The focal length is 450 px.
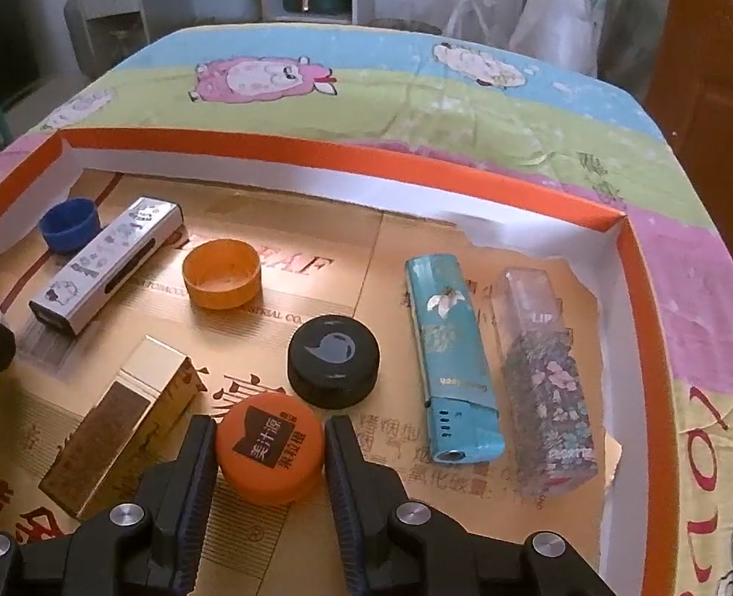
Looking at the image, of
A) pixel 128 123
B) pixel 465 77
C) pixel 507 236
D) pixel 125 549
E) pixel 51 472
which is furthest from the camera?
pixel 465 77

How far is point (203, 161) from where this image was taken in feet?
0.67

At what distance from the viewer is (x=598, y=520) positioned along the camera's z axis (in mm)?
122

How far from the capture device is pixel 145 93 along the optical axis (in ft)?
0.99

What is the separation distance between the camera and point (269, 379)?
145mm

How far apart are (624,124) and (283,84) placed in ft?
0.98

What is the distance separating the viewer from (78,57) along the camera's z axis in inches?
65.17

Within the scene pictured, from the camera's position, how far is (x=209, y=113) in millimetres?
275

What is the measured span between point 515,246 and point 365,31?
34.4 centimetres

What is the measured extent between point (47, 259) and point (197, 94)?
185mm

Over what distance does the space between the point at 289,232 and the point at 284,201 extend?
23mm

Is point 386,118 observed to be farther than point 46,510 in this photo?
Yes

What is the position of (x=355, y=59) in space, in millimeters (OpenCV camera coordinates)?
(-1, -205, 350)

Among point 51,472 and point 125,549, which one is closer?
point 125,549

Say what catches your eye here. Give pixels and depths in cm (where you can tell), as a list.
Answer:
- clear floral case (544, 371)
- teal lighter (450, 357): 14.3 cm
- gold box (123, 413): 11.1 cm
- black cap (333, 360): 13.7 cm
- open orange cap (221, 274): 16.6 cm

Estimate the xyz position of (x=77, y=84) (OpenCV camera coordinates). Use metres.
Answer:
(-1.499, -1.200, 1.862)

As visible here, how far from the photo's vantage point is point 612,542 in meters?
0.12

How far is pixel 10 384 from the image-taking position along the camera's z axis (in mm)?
129
